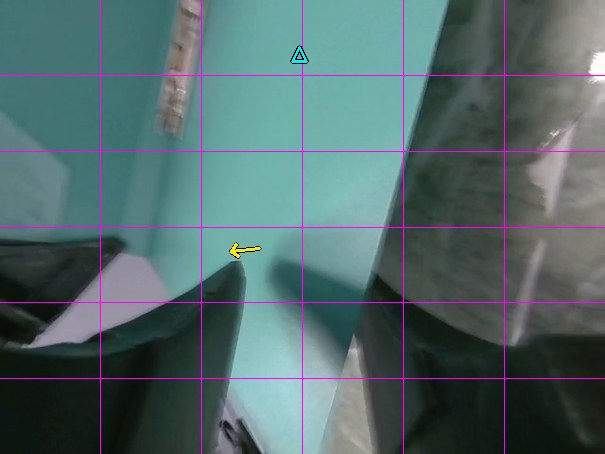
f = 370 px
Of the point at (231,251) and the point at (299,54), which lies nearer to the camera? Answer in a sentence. For the point at (231,251) versus the point at (299,54), closer to the camera is the point at (299,54).
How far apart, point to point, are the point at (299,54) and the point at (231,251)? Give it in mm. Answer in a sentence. The 3D distance between the point at (299,54) and the point at (231,251) comes to 100 millimetres.
